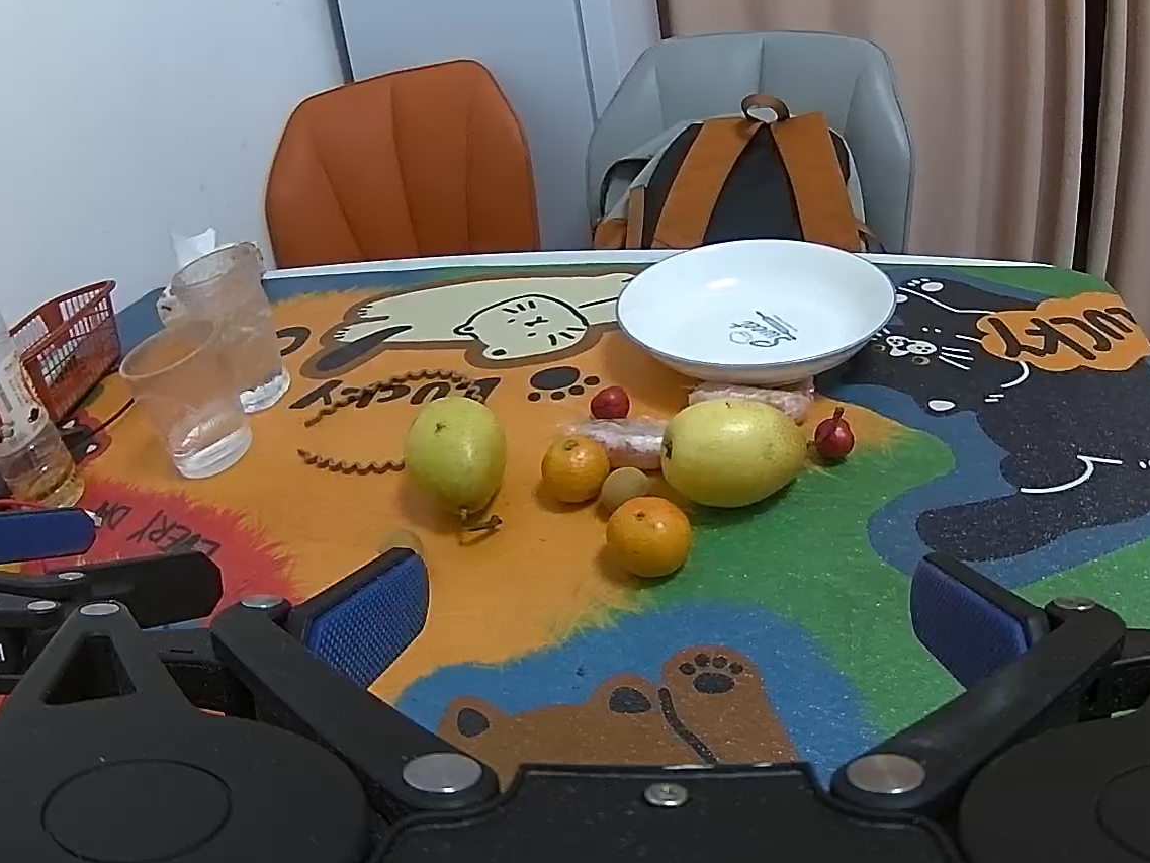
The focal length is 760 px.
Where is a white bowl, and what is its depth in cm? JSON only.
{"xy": [736, 312], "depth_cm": 60.8}
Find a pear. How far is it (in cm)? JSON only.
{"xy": [455, 439], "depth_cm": 41.8}
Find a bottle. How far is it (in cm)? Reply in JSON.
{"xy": [23, 421], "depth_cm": 43.1}
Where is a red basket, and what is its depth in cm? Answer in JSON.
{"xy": [68, 343], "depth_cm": 65.7}
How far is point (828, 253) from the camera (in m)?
0.61
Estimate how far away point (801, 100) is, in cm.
101.2
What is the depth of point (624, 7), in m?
1.30
